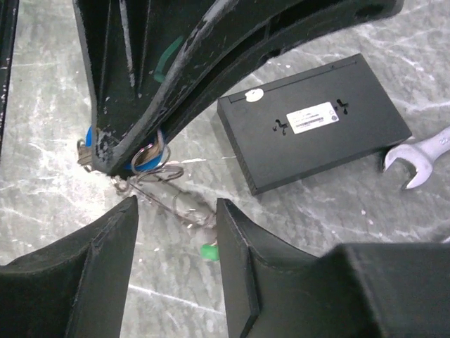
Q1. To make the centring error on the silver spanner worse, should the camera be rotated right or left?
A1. Left

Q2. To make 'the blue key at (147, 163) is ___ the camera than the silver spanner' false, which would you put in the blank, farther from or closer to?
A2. Farther from

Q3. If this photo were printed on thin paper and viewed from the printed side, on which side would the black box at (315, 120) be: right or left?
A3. Right

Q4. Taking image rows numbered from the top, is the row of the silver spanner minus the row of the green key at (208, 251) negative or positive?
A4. Negative

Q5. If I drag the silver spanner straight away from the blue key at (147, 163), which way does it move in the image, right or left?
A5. Right

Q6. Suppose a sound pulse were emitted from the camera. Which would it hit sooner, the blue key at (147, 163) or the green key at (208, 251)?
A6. The blue key

